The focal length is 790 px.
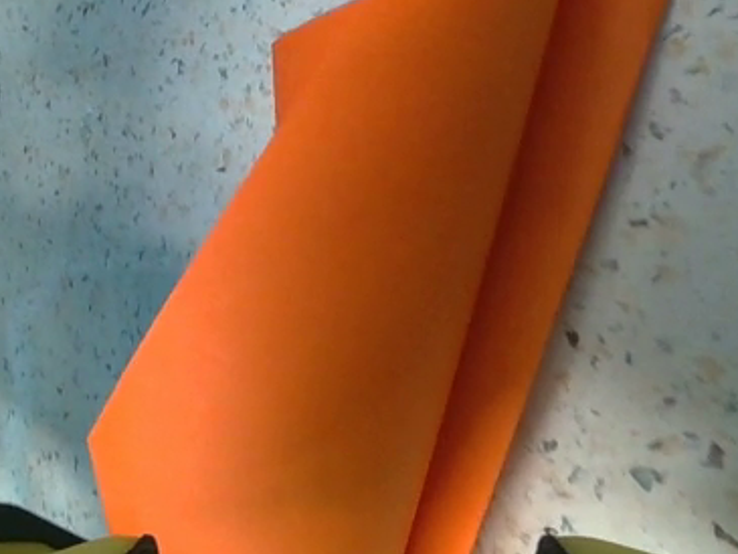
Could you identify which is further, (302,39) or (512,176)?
(302,39)

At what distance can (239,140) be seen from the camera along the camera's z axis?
6.60 inches

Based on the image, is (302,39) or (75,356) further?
(75,356)

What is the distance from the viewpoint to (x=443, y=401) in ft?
0.378

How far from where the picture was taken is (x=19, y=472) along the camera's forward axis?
0.251 meters

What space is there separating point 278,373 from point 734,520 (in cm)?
6.1

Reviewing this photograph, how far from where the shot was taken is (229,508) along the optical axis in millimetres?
109

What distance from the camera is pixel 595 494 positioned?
0.114m

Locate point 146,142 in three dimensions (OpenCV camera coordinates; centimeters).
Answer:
(-5.5, -3.3, 19.3)

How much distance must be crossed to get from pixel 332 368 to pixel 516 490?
0.127 ft

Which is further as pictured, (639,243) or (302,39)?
(302,39)

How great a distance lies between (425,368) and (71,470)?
15.5 cm

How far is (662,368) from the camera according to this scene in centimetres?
10.7

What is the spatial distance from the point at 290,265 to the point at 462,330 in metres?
0.027

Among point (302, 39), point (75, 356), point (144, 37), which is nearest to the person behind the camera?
point (302, 39)

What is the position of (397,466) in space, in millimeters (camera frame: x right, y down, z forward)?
(4, 26, 111)

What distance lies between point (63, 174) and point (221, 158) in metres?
0.076

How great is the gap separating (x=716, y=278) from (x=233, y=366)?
0.208 ft

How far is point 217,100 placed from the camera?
0.173m

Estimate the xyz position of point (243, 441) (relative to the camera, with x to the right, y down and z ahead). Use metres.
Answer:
(-0.017, 0.022, 0.107)

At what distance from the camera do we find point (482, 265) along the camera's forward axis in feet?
0.365

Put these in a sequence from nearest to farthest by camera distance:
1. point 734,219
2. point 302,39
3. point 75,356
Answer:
point 734,219 < point 302,39 < point 75,356

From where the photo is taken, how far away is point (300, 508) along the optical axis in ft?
0.357
